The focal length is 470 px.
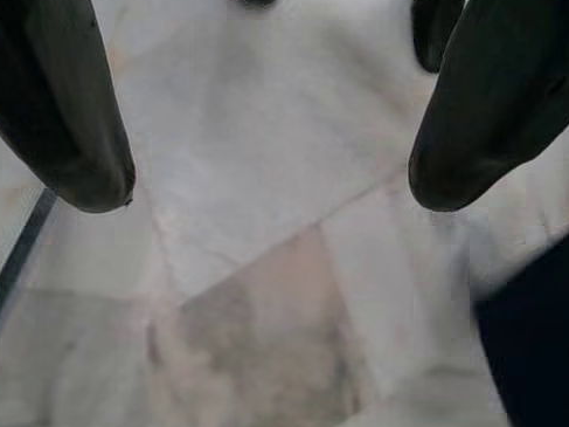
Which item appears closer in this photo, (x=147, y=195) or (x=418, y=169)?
(x=418, y=169)

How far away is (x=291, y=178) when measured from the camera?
0.659 metres

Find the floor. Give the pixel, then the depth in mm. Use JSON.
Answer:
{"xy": [264, 332], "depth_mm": 685}

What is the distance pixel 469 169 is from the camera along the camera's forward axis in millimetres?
87

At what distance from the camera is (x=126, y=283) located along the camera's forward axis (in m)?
0.644

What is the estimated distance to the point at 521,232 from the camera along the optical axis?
72.5 centimetres

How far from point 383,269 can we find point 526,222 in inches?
9.18

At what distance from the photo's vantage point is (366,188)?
67.7 cm

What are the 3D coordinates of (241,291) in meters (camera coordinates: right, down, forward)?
(-0.064, 0.114, 0.671)

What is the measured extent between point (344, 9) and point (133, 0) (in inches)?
10.84

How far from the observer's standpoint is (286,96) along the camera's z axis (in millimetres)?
642

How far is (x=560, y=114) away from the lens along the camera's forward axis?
7.3 cm

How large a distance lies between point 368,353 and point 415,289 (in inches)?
4.84

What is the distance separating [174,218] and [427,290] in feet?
1.291

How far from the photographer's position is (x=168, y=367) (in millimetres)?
671

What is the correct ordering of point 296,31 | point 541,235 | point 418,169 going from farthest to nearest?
point 541,235
point 296,31
point 418,169

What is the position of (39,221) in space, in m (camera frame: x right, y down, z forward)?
(-0.264, 0.009, 0.486)
